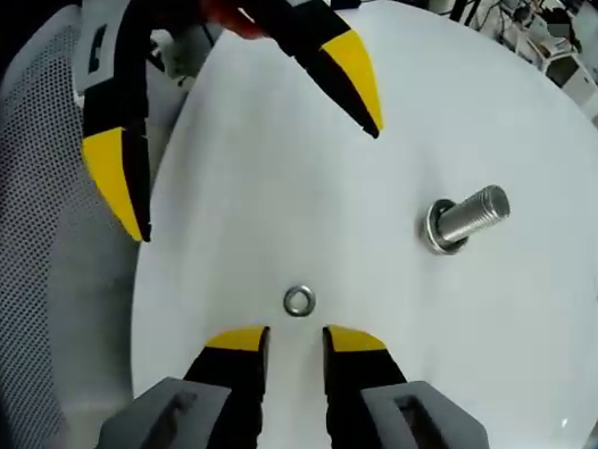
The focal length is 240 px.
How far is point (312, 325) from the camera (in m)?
0.137
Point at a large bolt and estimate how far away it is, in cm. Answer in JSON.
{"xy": [450, 223], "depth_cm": 11.6}
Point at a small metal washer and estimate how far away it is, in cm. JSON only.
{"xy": [301, 290], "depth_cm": 14.3}
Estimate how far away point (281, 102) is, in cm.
18.2
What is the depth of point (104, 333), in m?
0.140
